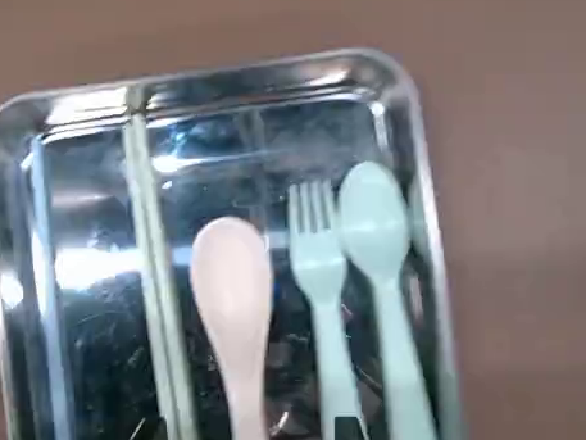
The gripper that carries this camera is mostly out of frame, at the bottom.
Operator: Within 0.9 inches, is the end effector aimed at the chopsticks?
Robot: Nope
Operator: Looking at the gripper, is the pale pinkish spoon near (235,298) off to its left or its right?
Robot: Left
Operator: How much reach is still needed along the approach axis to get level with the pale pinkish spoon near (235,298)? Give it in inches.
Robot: 3.5 inches
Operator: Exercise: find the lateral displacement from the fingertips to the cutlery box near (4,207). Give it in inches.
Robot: Left by 5.1 inches
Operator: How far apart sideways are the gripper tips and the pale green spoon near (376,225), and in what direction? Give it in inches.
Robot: Right by 2.1 inches
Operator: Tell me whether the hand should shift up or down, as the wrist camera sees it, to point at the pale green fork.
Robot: Up
